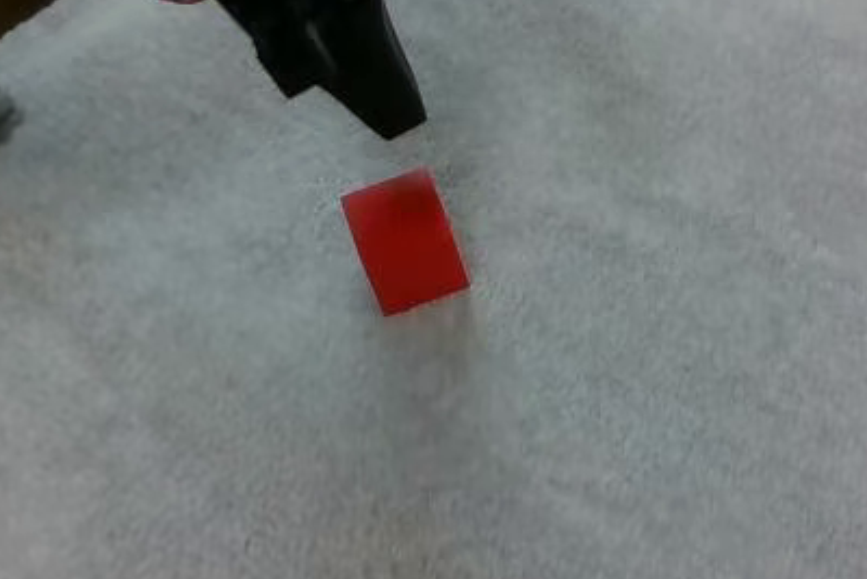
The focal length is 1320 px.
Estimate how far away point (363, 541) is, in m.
0.497
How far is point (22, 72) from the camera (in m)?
0.714
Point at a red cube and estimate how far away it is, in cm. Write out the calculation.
Location: (406, 241)
Endpoints: (383, 182), (426, 302)
Size in the image = sqrt((426 - 383)^2 + (302 - 182)^2) = 127 px
True size: about 5.4 cm
Distance from the camera = focal length * true size / size in the image = 1320 * 5.4 / 127 = 56.1 cm
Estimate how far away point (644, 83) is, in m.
0.626
